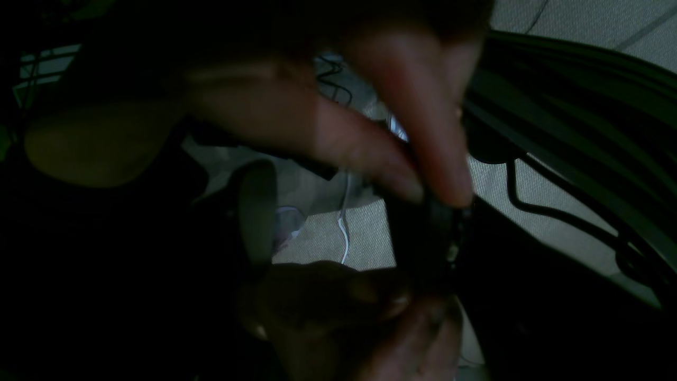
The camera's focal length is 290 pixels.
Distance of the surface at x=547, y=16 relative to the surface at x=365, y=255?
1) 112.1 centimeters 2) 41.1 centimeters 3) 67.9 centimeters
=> 3)
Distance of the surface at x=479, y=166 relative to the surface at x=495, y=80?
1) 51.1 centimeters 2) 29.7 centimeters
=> 1)
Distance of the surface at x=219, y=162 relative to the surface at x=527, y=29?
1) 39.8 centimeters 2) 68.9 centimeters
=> 2)
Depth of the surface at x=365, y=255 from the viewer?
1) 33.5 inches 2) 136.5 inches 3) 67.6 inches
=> 1)
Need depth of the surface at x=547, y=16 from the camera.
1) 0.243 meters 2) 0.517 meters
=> 2)
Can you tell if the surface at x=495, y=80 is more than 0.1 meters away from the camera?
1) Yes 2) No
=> 1)
